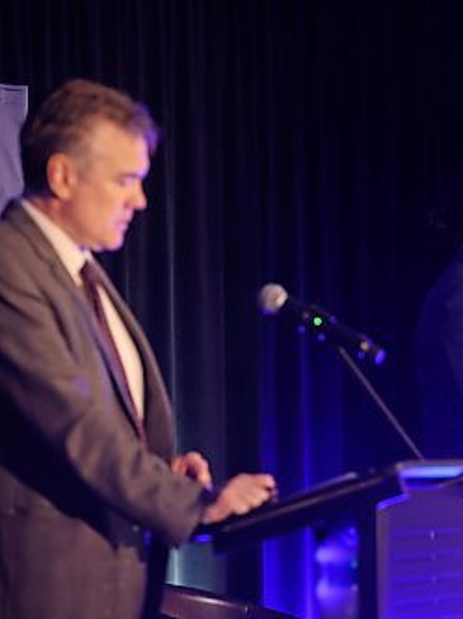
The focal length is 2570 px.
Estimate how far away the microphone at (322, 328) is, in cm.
438.7
